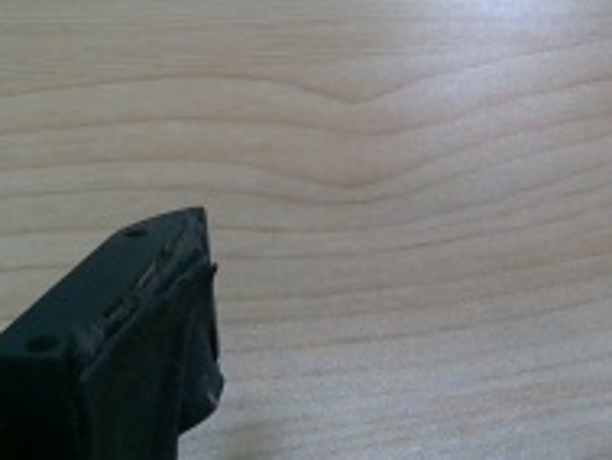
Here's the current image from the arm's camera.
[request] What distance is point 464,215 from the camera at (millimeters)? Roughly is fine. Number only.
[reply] 136
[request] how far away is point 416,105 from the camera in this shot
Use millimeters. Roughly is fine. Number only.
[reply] 156
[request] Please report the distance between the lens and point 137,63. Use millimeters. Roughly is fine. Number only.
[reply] 170
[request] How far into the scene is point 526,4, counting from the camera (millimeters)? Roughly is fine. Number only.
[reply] 175
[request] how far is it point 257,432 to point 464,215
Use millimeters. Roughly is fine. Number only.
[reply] 57
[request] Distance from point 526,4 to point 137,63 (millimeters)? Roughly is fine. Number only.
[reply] 97
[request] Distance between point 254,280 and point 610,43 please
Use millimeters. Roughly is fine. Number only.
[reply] 106
